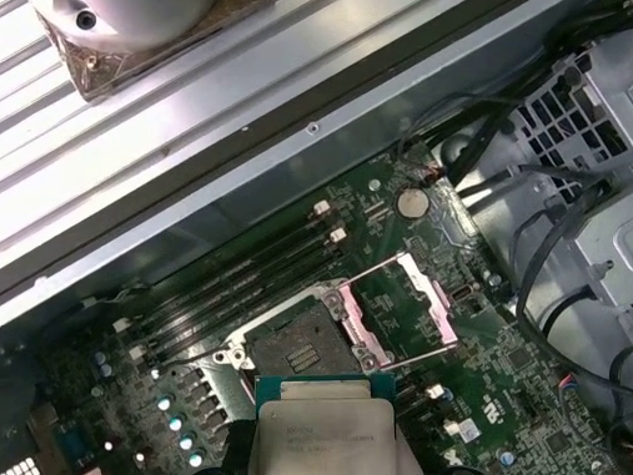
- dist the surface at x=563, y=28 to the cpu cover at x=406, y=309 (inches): 7.3
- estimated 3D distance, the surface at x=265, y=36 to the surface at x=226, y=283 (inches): 7.3
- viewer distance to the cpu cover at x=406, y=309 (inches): 12.9
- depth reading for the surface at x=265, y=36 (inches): 14.5
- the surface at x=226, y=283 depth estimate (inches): 12.8
